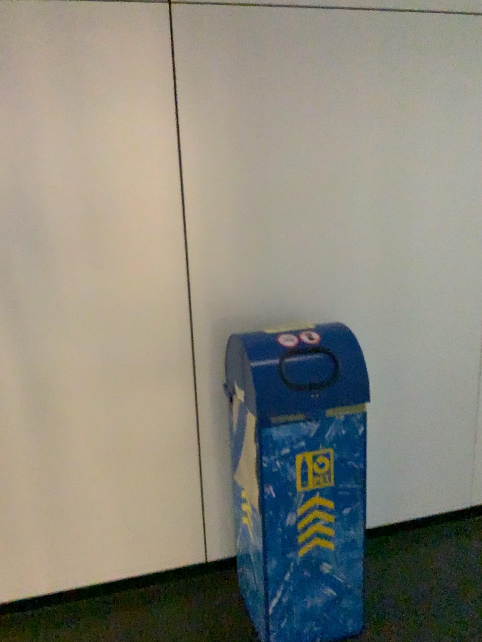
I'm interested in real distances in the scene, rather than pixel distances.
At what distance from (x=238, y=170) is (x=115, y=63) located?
525mm

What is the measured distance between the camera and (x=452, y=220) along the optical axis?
2.16 m

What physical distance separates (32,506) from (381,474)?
1.43m

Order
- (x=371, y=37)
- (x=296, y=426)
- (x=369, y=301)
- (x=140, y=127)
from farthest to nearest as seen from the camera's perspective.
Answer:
(x=369, y=301), (x=371, y=37), (x=140, y=127), (x=296, y=426)

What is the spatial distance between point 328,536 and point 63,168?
149cm

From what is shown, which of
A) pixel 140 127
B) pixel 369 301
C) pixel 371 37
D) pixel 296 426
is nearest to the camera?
pixel 296 426

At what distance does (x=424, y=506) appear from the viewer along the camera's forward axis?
2.44m

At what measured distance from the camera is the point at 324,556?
5.87 feet

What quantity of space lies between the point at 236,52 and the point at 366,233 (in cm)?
80

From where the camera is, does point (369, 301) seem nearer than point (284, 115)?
No

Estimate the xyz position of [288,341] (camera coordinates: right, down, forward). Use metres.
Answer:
(0.15, 0.09, 1.69)

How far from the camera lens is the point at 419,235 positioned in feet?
7.00

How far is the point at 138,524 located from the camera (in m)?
2.11

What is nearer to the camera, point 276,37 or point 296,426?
point 296,426

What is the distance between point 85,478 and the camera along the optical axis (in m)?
2.01

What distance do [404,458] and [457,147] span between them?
51.6 inches

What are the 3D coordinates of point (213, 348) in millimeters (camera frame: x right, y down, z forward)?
(-100, 131, 2029)

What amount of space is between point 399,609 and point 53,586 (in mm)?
1318

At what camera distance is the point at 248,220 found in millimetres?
1950

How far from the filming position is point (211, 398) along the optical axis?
208 centimetres

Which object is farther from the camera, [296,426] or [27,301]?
[27,301]

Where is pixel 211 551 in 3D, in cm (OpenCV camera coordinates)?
(-12, 99, 223)

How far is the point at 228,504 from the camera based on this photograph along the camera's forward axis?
2.19 meters
